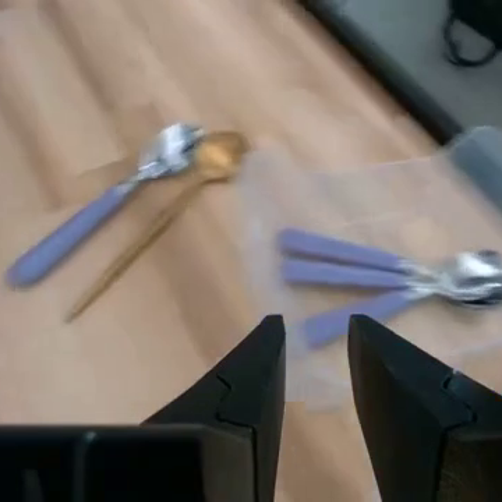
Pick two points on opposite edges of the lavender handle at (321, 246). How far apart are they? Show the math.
Actual size ≈ 8.7 cm
Endpoints: (277, 238), (402, 261)
Size in the image = √((402 − 277)² + (261 − 238)²) = 127 px
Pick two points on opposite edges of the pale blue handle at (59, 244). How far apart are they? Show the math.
Actual size ≈ 9.2 cm
Endpoints: (10, 284), (128, 189)
Size in the image = √((128 − 10)² + (284 − 189)²) = 151 px
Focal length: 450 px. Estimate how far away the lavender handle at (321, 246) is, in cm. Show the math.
Depth = focal length × actual size / size in the image = 450 × 8.7 / 127 = 30.8 cm
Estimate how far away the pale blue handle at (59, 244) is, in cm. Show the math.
Depth = focal length × actual size / size in the image = 450 × 9.2 / 151 = 27.4 cm
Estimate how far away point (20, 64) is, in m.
0.363
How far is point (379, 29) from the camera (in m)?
2.011
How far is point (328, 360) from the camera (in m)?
0.275
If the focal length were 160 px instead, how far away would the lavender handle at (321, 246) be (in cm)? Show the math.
Depth = focal length × actual size / size in the image = 160 × 8.7 / 127 = 11.0 cm
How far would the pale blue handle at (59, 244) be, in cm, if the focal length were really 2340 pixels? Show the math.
Depth = focal length × actual size / size in the image = 2340 × 9.2 / 151 = 142.6 cm
